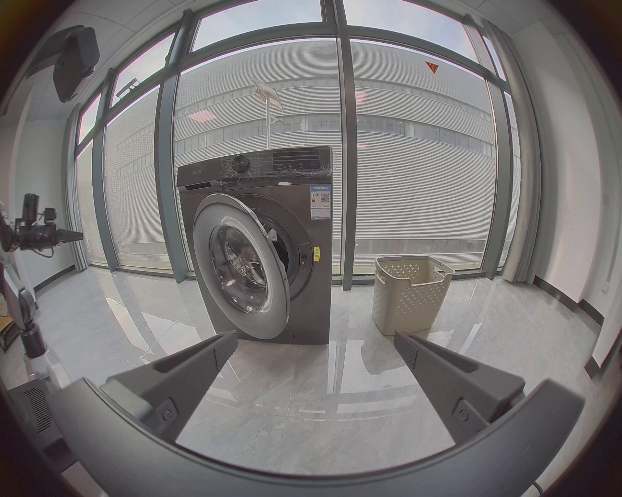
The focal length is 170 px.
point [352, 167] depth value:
0.94 metres
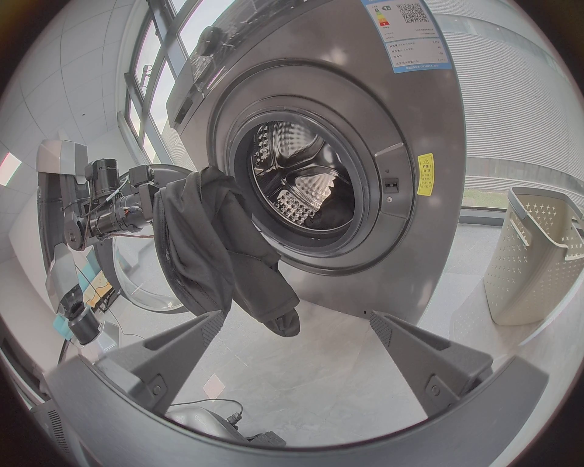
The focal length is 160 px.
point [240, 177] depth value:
0.36 metres
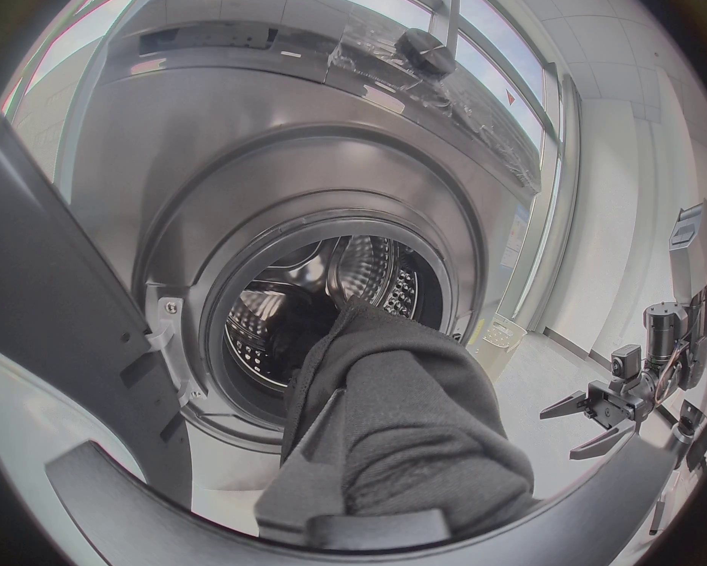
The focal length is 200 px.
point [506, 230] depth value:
0.24 metres
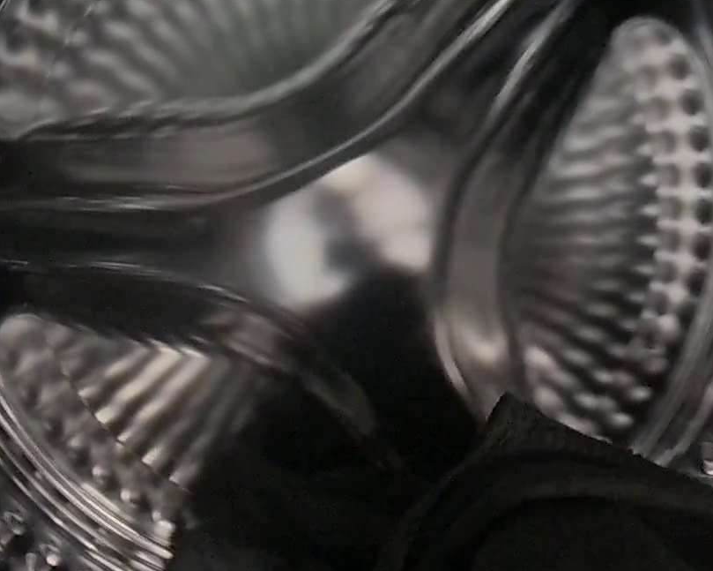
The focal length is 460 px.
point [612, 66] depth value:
0.21 metres
